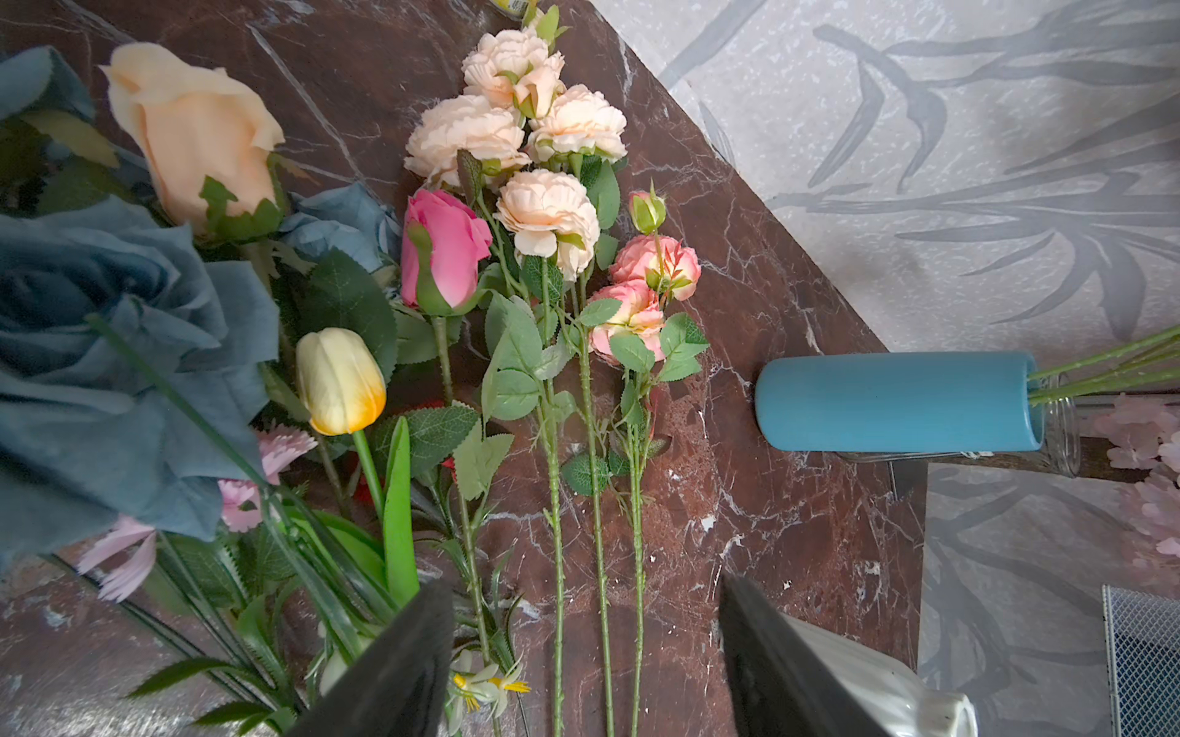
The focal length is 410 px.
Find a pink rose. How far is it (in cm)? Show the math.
Pixel: (461, 234)
Edge pixels: (402, 245), (489, 255)
Size in pixels = sqrt((489 - 402)^2 + (255 - 245)^2) = 88 px
Physical size: about 4.3 cm
Distance = focal length * physical size / size in pixels = 410 * 4.3 / 88 = 20.0 cm
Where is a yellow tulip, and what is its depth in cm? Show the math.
Pixel: (342, 385)
Edge pixels: (324, 329), (354, 431)
Size in pixels = sqrt((354 - 324)^2 + (431 - 329)^2) = 106 px
Physical size: about 4.3 cm
Distance = focal length * physical size / size in pixels = 410 * 4.3 / 106 = 16.6 cm
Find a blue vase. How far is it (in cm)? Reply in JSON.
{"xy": [866, 403], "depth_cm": 37.5}
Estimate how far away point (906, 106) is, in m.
0.403
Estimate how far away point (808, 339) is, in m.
0.555
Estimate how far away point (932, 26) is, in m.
0.345
